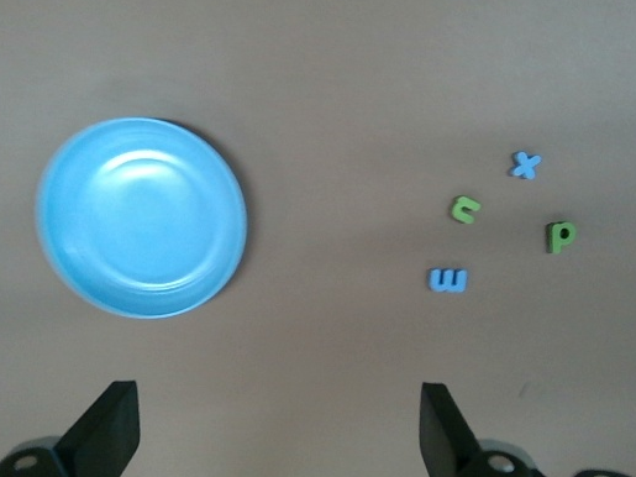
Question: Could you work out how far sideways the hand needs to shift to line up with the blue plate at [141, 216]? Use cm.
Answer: 16.0 cm to the left

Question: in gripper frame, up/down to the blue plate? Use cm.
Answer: 4.6 cm up

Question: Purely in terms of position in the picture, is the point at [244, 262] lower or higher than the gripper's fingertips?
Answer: higher

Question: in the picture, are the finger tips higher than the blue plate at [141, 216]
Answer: no

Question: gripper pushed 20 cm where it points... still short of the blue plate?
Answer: yes

